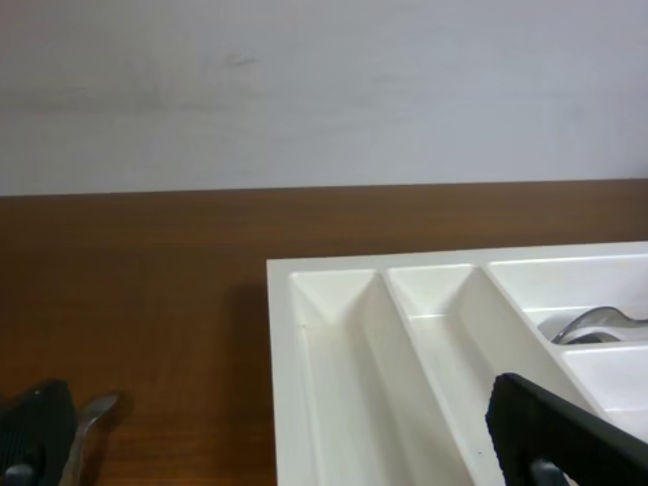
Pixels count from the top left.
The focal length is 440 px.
### How far laterally do the gripper fingers have to travel to be aligned with the thin metal utensil seen at <602, 317>?
Right: 0.26 meters.

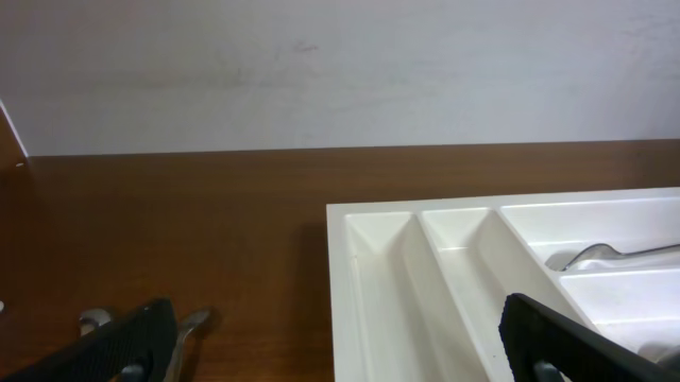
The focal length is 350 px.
### How far laterally do the gripper fingers have to travel to be aligned with the spoon seen at <192, 322>?
Left: 0.13 meters.

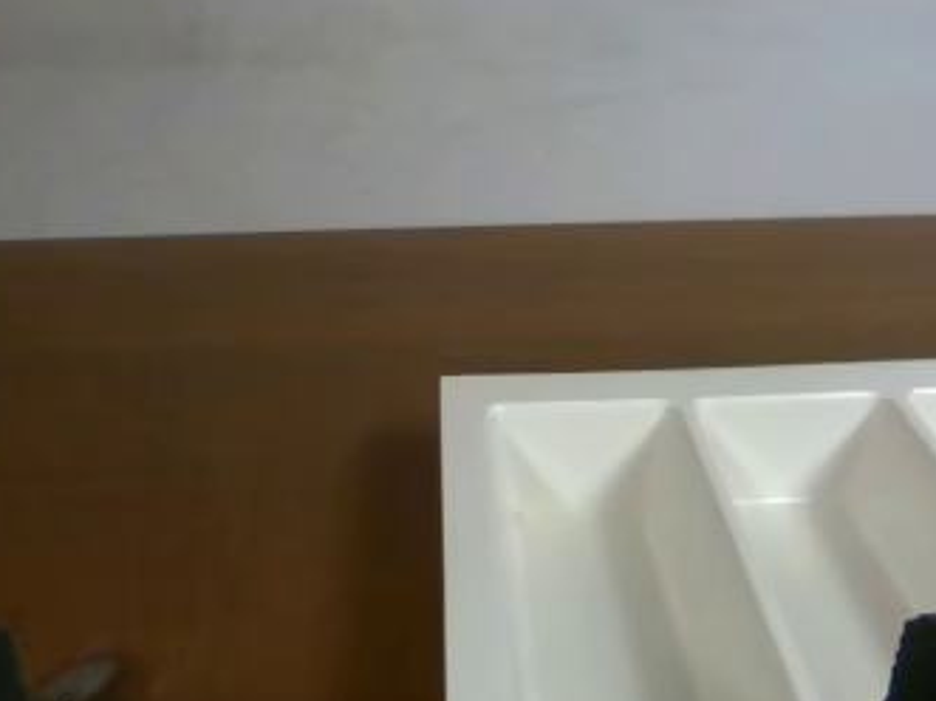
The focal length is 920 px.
### How far laterally do the gripper fingers have to travel to be aligned with the spoon seen at <80, 682>?
Left: 0.12 meters.

